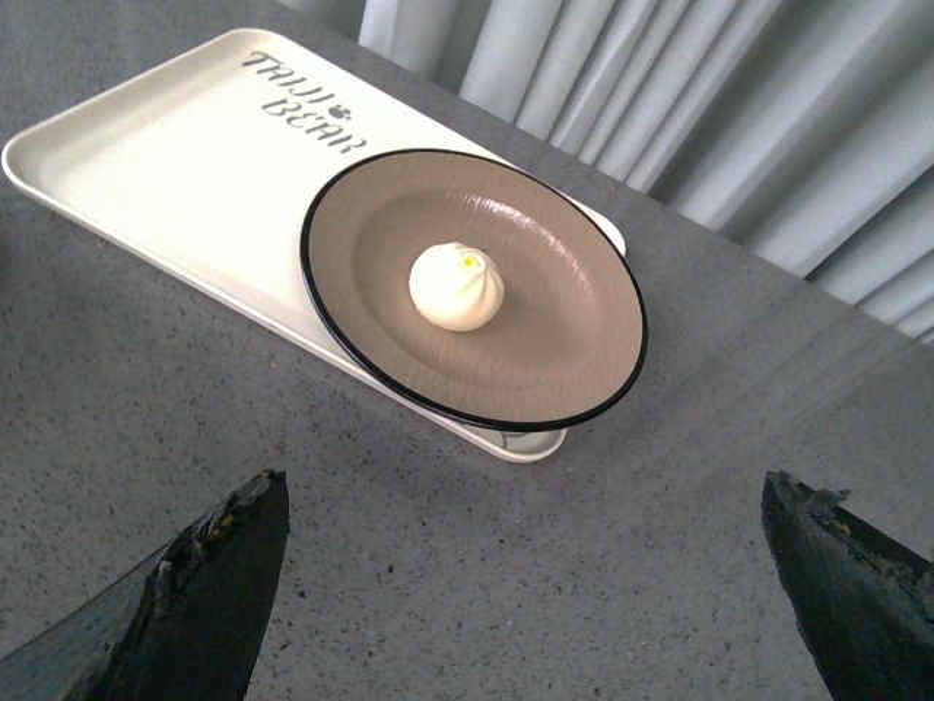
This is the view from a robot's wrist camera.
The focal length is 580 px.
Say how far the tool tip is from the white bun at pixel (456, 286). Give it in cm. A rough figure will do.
24 centimetres
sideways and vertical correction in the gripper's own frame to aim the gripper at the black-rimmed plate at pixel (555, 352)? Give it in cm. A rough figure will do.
5 centimetres right, 11 centimetres down
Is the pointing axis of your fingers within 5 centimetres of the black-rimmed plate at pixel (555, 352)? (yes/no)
No
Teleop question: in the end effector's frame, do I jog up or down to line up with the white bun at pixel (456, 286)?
Down
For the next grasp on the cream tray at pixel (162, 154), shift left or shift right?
Left
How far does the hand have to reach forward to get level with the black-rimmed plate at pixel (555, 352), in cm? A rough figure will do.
24 centimetres
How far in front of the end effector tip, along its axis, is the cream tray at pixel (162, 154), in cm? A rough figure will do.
34 centimetres
